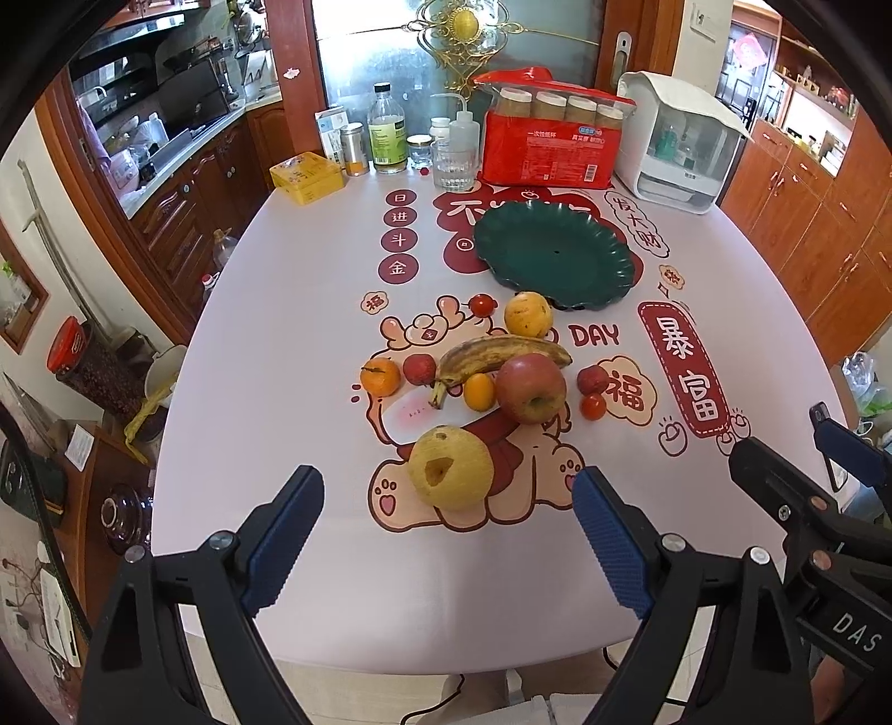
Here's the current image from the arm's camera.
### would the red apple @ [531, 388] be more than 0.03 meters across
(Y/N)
Y

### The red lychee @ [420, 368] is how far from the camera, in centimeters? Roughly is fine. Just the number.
33

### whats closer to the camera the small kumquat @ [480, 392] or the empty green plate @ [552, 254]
small kumquat

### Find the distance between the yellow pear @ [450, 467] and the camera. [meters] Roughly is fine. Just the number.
0.26

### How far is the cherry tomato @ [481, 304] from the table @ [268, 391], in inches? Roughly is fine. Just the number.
11

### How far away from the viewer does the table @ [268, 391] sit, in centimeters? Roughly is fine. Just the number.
36

